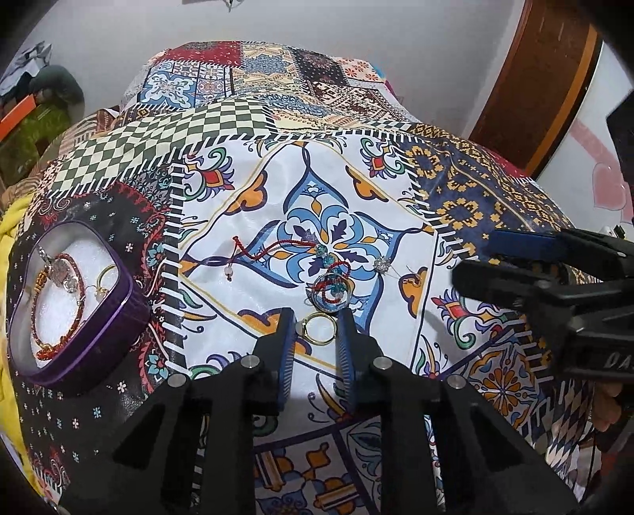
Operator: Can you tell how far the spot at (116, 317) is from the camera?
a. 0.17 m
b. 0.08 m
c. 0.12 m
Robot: b
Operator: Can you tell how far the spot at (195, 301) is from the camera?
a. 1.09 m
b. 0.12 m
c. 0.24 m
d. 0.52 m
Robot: b
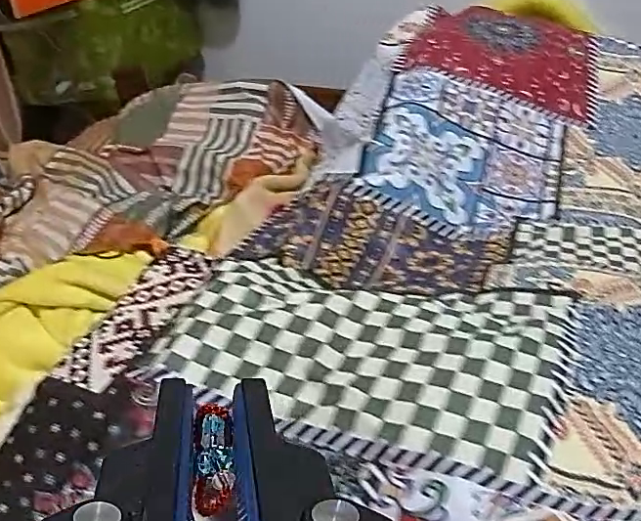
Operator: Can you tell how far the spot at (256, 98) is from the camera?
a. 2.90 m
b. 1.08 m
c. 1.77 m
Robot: b
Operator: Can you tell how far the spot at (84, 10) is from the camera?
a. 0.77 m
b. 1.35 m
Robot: b
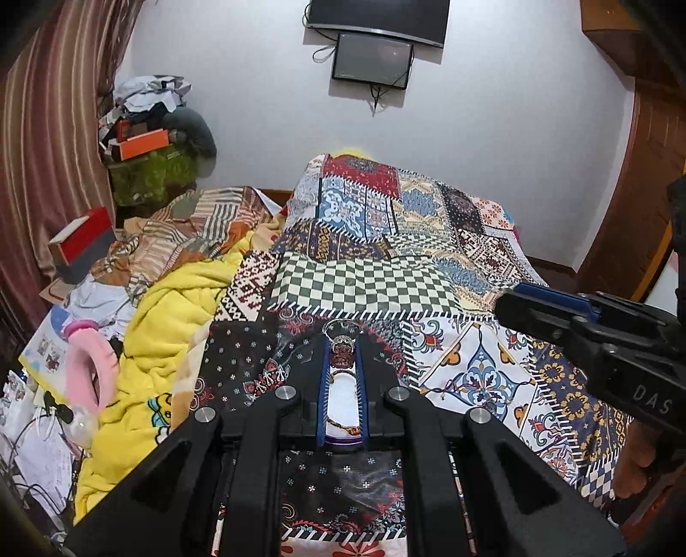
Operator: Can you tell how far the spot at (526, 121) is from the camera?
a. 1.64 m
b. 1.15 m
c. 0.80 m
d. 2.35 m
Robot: b
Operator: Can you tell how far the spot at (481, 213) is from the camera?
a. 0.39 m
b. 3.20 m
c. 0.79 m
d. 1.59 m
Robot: c
